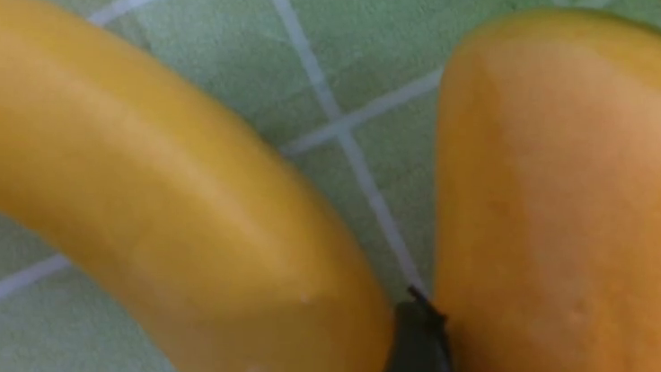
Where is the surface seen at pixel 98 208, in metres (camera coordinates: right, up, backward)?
(-0.034, -0.003, -0.120)

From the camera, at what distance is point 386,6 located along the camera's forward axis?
0.519ft

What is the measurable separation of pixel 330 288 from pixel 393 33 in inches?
2.39

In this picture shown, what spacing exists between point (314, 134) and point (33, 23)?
5.7cm

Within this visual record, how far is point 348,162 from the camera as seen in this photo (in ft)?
0.522

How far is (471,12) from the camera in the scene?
156 mm

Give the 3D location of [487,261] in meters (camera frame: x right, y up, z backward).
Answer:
(0.020, -0.010, -0.102)

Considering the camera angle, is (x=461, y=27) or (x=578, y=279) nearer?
(x=578, y=279)

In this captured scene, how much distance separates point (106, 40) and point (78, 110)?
15mm

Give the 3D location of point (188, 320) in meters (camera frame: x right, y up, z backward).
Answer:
(-0.021, -0.020, -0.120)

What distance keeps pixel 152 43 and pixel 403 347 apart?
89 millimetres

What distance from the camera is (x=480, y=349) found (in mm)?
99

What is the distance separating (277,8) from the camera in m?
0.160

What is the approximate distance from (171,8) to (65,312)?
64 millimetres

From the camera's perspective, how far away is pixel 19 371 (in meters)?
0.163

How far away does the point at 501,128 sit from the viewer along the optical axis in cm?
10.6

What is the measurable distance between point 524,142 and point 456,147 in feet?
0.042

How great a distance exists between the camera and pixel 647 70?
10.5 centimetres

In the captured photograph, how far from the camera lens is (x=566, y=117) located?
10.1cm

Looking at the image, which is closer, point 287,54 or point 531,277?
point 531,277
